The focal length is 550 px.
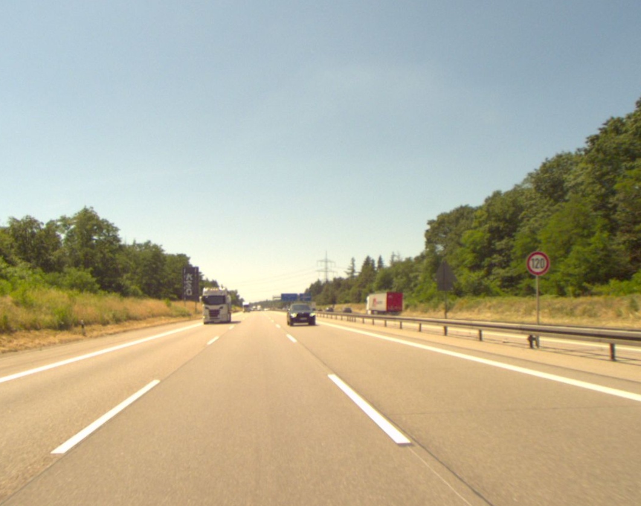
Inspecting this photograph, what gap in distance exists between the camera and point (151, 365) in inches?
612

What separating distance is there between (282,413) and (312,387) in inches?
104

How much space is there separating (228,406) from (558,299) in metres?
58.4

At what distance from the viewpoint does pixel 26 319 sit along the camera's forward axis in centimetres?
2683

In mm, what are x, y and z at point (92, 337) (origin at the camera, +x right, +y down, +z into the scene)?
(-13534, 5016, 30513)

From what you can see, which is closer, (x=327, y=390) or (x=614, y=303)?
(x=327, y=390)

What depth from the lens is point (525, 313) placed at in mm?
62852

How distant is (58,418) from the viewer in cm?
802

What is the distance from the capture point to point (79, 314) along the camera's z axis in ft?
115

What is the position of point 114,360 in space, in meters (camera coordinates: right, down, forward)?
(-7.00, 3.63, 17.43)

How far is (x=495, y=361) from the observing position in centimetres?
1466

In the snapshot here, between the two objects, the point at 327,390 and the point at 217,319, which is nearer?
the point at 327,390

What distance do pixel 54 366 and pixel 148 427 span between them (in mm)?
10547

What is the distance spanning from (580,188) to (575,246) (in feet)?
42.1

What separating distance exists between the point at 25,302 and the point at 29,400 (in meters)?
23.0

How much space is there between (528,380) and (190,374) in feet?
25.4

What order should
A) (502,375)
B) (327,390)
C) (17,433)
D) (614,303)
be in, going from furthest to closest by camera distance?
1. (614,303)
2. (502,375)
3. (327,390)
4. (17,433)

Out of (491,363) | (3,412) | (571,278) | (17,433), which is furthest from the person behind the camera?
(571,278)

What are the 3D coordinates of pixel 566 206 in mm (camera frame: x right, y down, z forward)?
(32663, -5610, 80890)

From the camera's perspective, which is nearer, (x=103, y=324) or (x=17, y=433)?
(x=17, y=433)

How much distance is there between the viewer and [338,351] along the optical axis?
18760 mm

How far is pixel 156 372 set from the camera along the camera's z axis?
44.8ft

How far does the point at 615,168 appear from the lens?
2704 inches
